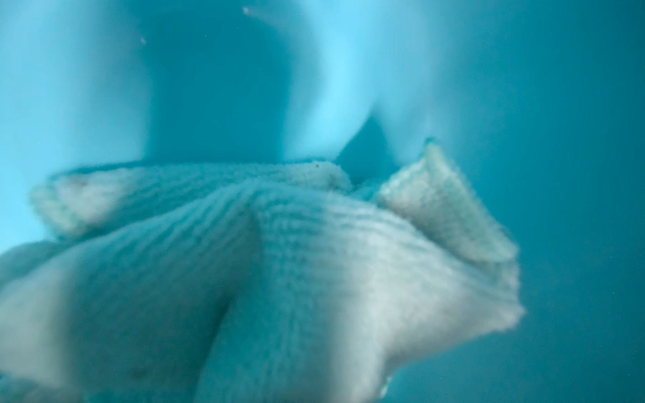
From the viewpoint of this photo, point (138, 42) is 6.5 cm away.
The segment joining point (62, 159) and point (67, 235) has a length of 2.1 cm.
From where the picture was taken, point (384, 200) is about 6.1 cm away.
The direct distance between point (53, 116) and point (138, 42) works out to 3.0 cm.
Point (67, 235) sits 6.8 cm from the camera.
